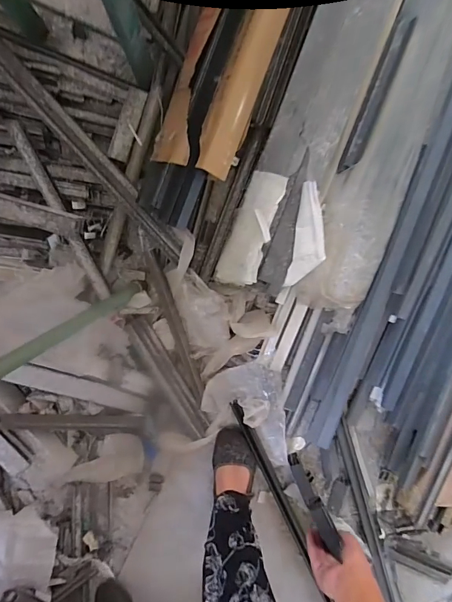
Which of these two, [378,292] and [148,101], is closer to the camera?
[148,101]

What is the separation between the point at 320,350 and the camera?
2.712ft

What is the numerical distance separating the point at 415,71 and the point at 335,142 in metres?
0.204

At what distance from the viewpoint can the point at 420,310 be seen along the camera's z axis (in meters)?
0.787

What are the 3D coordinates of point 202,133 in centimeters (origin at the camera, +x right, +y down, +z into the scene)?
(-4.0, -27.9, 62.5)

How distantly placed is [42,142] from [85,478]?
71.2 cm

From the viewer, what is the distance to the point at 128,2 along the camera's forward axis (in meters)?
0.512

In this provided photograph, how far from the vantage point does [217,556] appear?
731 millimetres

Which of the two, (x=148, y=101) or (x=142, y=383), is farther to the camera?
(x=142, y=383)

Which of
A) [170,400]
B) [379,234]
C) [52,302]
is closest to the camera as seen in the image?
[52,302]

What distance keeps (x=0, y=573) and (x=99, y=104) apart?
1.013 m

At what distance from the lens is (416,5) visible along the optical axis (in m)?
0.693

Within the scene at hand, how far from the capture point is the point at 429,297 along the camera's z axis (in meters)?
0.784

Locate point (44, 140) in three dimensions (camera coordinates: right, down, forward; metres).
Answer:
(-0.350, -0.309, 0.724)

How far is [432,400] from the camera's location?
80.5 cm

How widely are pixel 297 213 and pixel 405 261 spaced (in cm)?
24.4

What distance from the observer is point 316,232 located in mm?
726

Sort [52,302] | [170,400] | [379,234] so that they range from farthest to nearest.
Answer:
[170,400]
[379,234]
[52,302]

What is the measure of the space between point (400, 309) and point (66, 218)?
2.212ft

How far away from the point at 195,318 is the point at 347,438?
1.494 feet

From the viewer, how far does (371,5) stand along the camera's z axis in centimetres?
66.2

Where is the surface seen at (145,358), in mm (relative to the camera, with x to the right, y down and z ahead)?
(-175, 126, 820)
